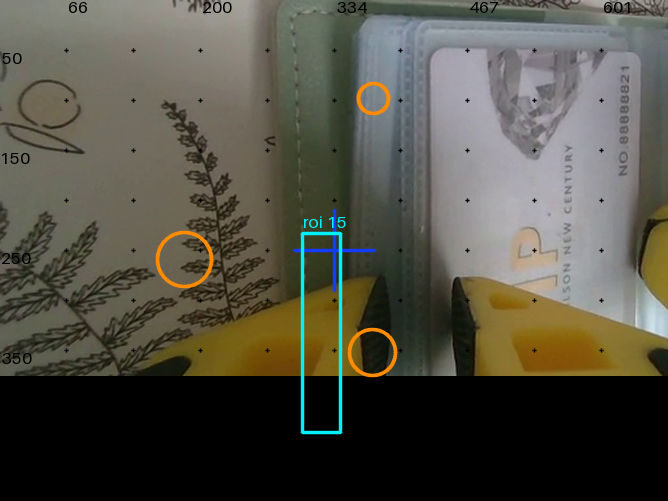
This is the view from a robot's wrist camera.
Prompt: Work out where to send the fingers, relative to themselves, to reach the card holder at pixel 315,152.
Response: 1.9 centimetres left, 2.5 centimetres up and 1.1 centimetres forward, gripper frame.

